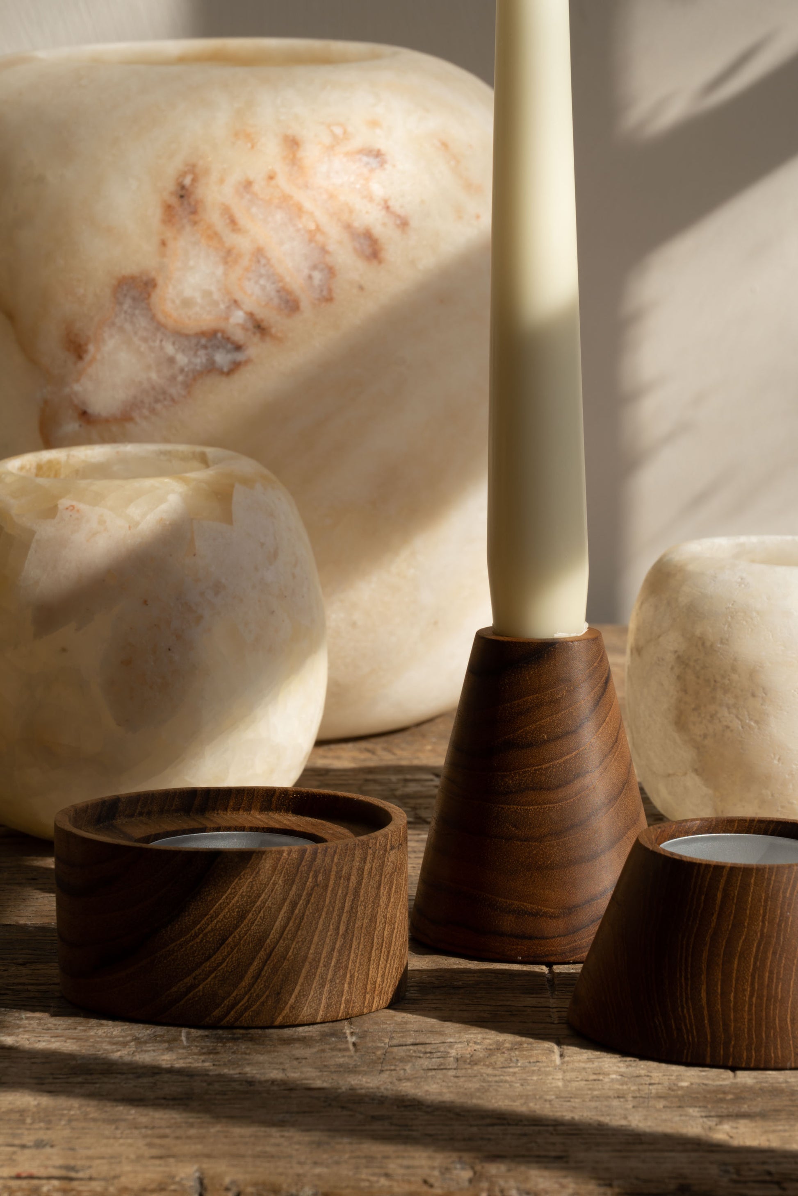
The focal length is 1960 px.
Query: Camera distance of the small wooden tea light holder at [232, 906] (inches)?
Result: 17.4in
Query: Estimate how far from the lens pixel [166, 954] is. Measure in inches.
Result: 17.6in
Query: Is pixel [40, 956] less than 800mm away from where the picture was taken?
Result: yes
